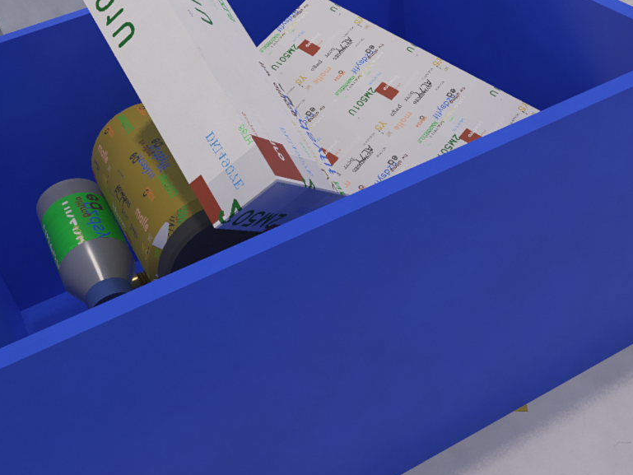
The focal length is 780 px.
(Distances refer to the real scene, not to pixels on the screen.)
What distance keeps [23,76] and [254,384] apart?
0.295 metres

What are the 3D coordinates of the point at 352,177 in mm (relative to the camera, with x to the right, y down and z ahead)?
(22, -37, 476)

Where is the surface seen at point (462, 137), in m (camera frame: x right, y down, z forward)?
(0.091, -0.062, 0.486)

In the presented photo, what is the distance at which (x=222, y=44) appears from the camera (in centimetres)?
41.0

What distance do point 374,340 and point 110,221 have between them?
0.213 meters

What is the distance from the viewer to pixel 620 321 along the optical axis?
1.673ft

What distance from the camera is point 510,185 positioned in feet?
1.242

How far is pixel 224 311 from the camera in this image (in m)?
0.333

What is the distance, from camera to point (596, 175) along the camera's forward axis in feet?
1.337

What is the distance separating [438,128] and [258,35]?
7.25 inches

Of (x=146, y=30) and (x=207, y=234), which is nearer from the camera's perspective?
(x=146, y=30)

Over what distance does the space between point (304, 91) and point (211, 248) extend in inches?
5.71

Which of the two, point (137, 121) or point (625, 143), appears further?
point (137, 121)

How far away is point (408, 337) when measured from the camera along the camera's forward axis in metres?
0.408

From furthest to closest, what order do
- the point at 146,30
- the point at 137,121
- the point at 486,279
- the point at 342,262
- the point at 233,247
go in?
the point at 137,121 → the point at 486,279 → the point at 146,30 → the point at 342,262 → the point at 233,247

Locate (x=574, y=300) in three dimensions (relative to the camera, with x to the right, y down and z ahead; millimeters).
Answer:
(155, 38, 467)

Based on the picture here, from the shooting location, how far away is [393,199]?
34.5 cm

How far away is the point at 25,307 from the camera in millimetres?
635

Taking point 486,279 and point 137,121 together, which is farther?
point 137,121

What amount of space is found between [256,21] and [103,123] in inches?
5.46

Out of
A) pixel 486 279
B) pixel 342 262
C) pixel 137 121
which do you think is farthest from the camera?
pixel 137 121

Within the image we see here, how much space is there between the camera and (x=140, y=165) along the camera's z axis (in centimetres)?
46.4

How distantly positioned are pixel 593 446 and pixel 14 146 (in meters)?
0.439
